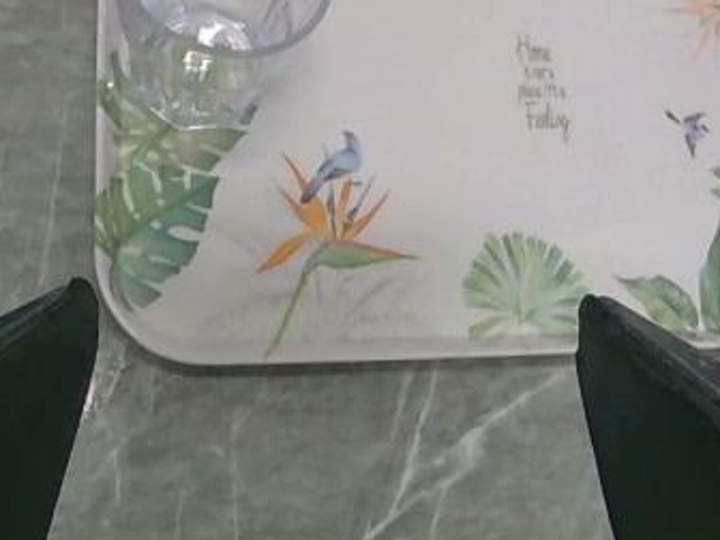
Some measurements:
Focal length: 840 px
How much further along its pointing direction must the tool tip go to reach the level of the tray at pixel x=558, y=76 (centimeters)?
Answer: ~27.8 centimetres
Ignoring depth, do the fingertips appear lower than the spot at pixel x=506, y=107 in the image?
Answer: Yes
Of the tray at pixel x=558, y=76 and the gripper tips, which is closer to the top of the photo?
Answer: The tray at pixel x=558, y=76
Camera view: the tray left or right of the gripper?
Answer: Right
